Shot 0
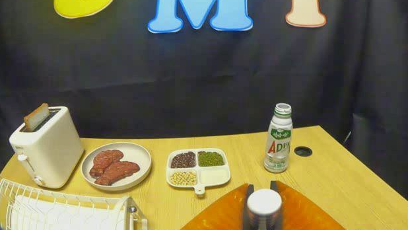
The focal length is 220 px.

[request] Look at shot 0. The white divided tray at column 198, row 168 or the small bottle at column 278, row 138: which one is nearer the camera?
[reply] the small bottle
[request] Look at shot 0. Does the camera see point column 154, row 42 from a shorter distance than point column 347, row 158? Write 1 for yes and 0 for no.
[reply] 0
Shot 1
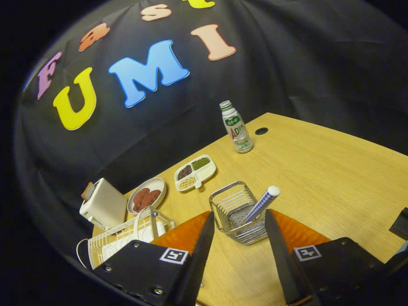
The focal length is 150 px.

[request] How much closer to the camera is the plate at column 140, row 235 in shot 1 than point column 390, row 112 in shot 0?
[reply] 23.9 cm
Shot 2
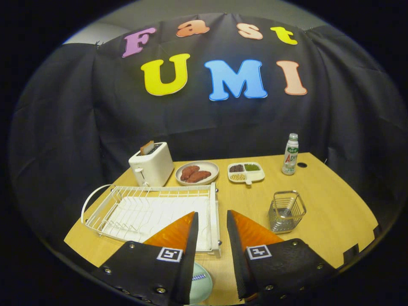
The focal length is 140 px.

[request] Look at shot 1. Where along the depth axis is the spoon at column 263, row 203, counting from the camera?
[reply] 13.2 cm
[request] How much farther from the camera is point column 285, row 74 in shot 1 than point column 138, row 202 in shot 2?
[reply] 22.5 cm
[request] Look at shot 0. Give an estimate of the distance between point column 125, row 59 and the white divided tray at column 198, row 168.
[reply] 48.1 cm
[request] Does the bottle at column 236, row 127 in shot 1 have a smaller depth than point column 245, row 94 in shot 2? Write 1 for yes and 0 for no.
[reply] 1
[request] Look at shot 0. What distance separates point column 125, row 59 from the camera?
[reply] 70.2 cm
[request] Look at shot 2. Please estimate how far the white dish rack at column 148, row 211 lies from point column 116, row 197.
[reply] 22.3 cm
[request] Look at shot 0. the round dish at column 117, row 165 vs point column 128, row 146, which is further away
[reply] point column 128, row 146
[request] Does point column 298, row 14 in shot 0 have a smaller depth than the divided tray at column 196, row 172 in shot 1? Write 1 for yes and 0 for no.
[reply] 0
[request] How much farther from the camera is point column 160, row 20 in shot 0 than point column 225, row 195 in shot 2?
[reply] 19.0 cm
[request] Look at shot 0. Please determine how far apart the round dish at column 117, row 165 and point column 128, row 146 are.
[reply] 10.2 cm
